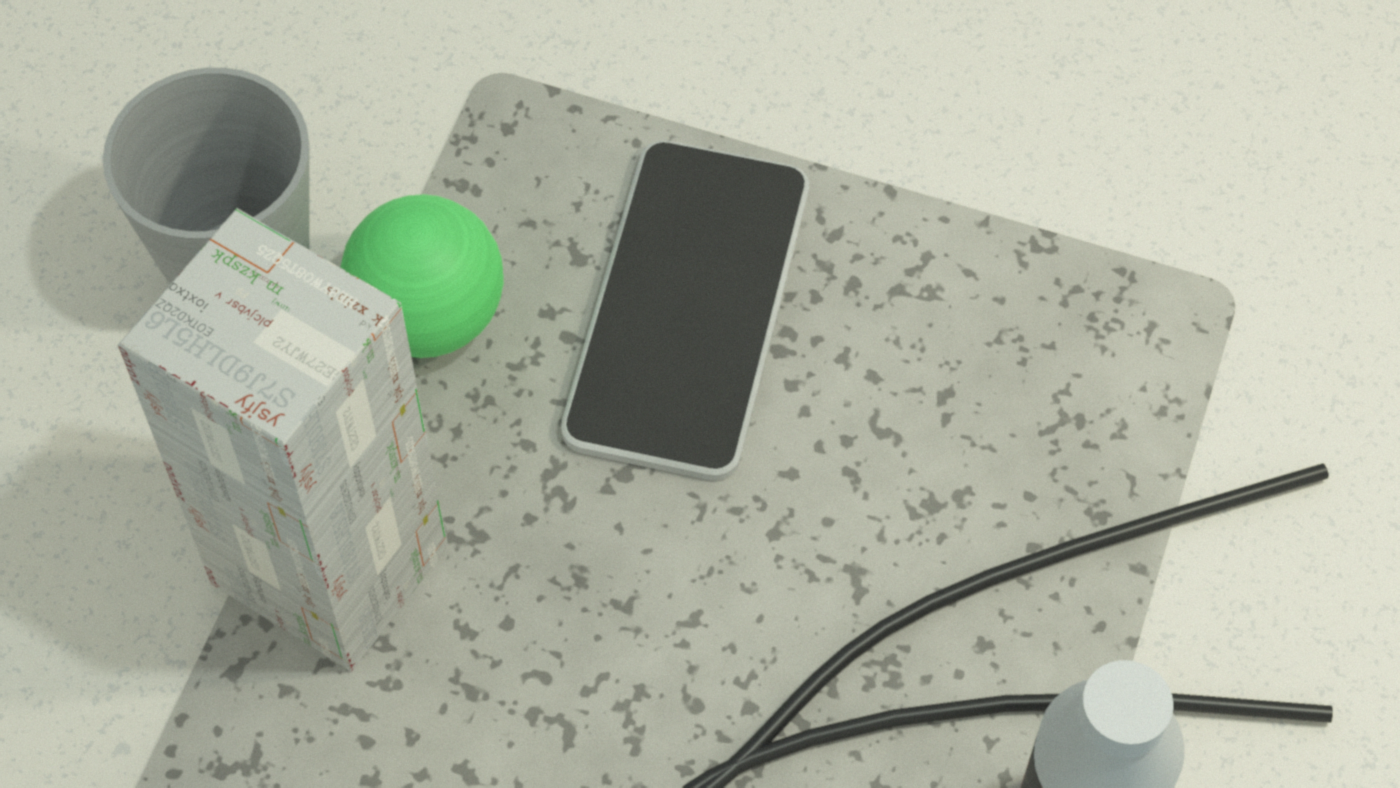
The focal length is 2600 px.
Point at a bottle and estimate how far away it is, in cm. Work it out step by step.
Position in the image: (1109, 733)
Edge pixels: (1040, 724), (1178, 724)
Apparent size = 1178 - 1040 = 138 px
Actual size ≈ 4.7 cm
Distance from the camera = focal length × actual size / apparent size = 2600 × 4.7 / 138 = 88.6 cm
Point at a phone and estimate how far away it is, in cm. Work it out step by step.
Position in the image: (687, 311)
Edge pixels: (601, 287), (773, 331)
Apparent size = √((773 - 601)² + (331 - 287)²) = 178 px
Actual size ≈ 7.5 cm
Distance from the camera = focal length × actual size / apparent size = 2600 × 7.5 / 178 = 109.6 cm
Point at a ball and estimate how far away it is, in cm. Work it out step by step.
Position in the image: (430, 269)
Edge pixels: (380, 205), (481, 331)
Apparent size = √((481 - 380)² + (331 - 205)²) = 161 px
Actual size ≈ 6.5 cm
Distance from the camera = focal length × actual size / apparent size = 2600 × 6.5 / 161 = 105.0 cm
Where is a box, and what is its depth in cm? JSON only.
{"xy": [291, 435], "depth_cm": 84.9}
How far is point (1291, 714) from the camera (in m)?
1.00
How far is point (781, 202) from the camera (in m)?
1.11
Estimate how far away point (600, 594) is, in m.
1.03
